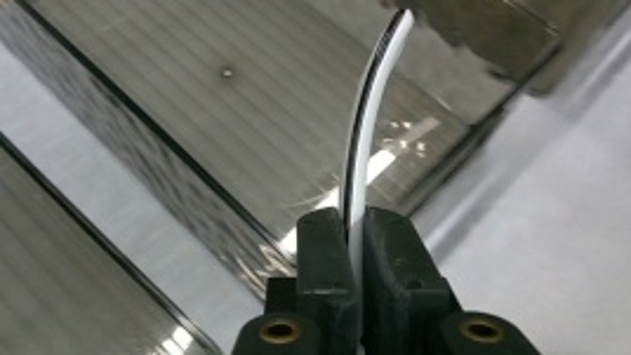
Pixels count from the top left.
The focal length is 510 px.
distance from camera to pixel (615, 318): 23 cm.
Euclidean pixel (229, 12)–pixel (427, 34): 12 cm.
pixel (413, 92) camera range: 29 cm.
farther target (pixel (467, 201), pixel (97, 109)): Pixel (467, 201).
